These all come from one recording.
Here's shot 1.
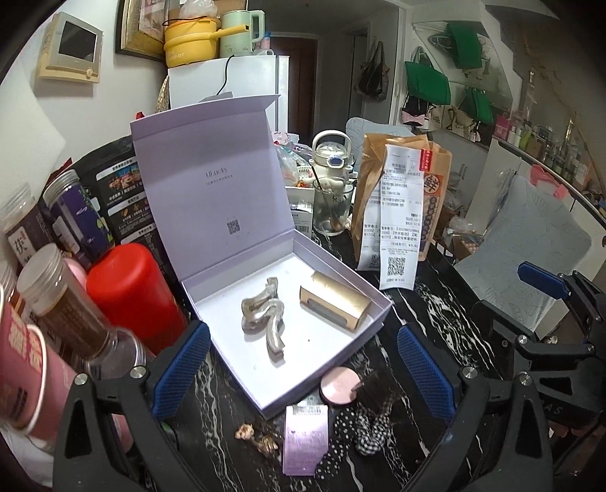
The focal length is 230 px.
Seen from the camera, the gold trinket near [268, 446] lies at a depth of 18.4 centimetres.
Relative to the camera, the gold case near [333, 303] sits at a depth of 31.9 centimetres.
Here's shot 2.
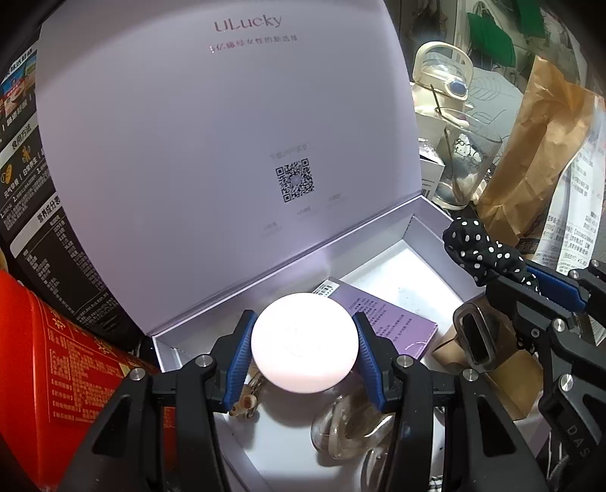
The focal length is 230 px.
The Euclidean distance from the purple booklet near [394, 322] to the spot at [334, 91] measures 13.1 centimetres.
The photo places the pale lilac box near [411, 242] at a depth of 20.0 centimetres.
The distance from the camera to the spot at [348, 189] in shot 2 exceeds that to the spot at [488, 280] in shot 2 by 4.1 centimetres.
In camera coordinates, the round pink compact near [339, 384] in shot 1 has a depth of 24.8 centimetres.
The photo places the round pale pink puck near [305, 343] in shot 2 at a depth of 9.8 centimetres.
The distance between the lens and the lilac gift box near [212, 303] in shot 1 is 35.1 centimetres.
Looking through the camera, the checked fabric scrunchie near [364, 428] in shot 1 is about 20.2 centimetres away.
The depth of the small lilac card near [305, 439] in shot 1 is 19.9 centimetres.
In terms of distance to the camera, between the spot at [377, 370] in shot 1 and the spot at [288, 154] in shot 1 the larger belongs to the spot at [288, 154] in shot 1.
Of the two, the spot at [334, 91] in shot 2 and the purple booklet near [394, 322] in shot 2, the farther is the purple booklet near [394, 322] in shot 2.
